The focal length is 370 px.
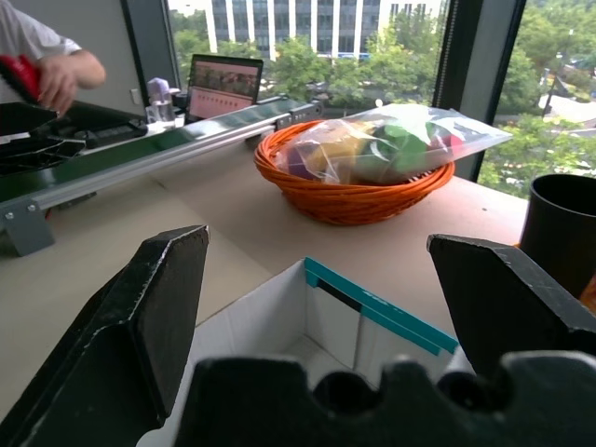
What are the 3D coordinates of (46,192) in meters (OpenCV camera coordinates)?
(-0.297, -0.039, 0.437)

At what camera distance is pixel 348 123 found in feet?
1.663

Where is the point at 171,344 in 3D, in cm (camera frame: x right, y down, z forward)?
(-2.4, 2.3, 7.2)

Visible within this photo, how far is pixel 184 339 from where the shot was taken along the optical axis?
80mm

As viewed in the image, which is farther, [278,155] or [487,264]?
[278,155]

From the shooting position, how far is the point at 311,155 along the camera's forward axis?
1.543ft

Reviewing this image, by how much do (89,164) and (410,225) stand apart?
1.416ft

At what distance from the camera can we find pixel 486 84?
82.7 cm

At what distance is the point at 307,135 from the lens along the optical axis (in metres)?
0.510

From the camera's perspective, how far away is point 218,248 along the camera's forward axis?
0.454 metres

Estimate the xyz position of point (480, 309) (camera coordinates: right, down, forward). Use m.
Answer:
(0.040, 0.018, 0.078)

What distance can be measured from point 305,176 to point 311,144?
0.139 ft

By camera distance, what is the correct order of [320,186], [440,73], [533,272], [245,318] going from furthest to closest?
[440,73]
[320,186]
[245,318]
[533,272]

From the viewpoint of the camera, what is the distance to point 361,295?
9.86 inches

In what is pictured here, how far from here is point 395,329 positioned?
0.239 m

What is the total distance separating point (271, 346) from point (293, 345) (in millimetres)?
29

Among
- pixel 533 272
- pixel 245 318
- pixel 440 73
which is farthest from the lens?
pixel 440 73

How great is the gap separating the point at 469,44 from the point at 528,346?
0.820m

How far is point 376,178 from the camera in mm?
447

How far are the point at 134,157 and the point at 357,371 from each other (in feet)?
1.362

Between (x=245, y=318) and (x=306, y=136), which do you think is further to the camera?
(x=306, y=136)

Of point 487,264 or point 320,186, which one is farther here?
point 320,186

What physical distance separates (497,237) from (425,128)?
0.525ft
